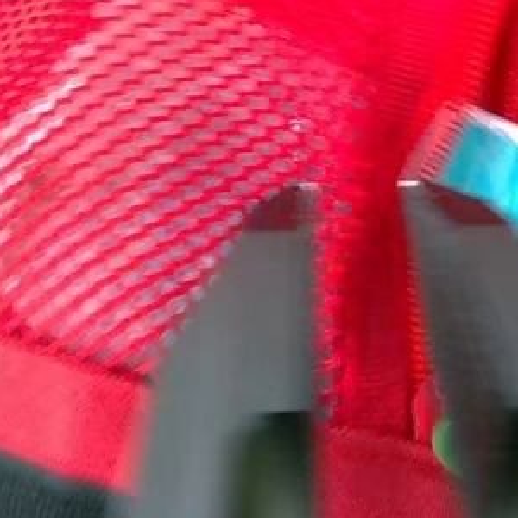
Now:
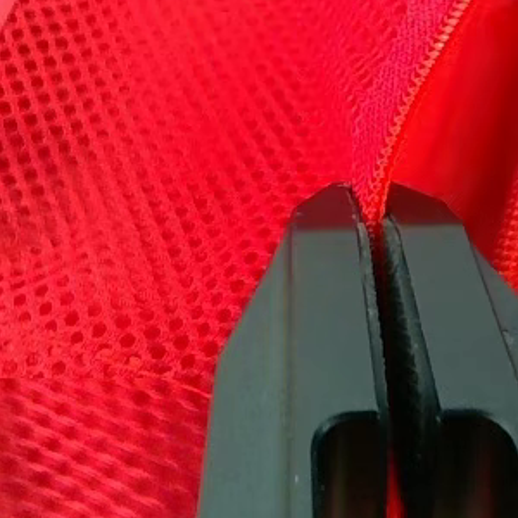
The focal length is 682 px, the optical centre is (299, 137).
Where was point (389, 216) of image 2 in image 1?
on the gripper
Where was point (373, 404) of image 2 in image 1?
on the gripper
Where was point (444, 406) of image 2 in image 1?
on the gripper
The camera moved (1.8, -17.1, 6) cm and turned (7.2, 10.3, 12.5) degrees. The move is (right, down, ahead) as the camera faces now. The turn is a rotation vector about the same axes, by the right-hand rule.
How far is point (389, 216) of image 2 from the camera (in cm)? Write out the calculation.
Same point in image 1: it moves with the camera, so can't triangulate
Depth ≈ 8.0 cm
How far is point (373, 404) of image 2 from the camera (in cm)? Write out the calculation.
Same point in image 1: it moves with the camera, so can't triangulate
Depth ≈ 5.8 cm
